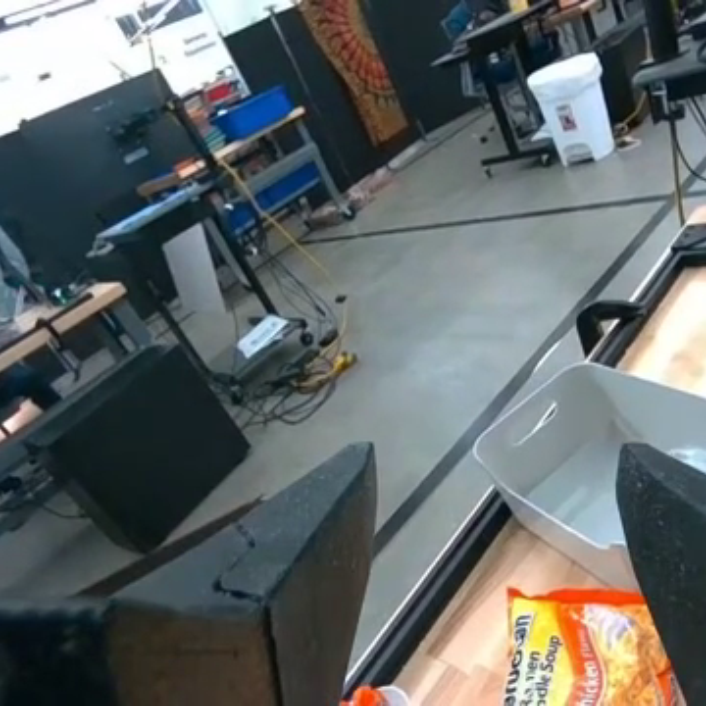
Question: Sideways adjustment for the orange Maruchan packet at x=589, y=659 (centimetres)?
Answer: 8.0 cm right.

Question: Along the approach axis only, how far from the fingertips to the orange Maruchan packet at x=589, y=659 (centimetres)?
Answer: Roughly 20.5 cm ahead of the tips.

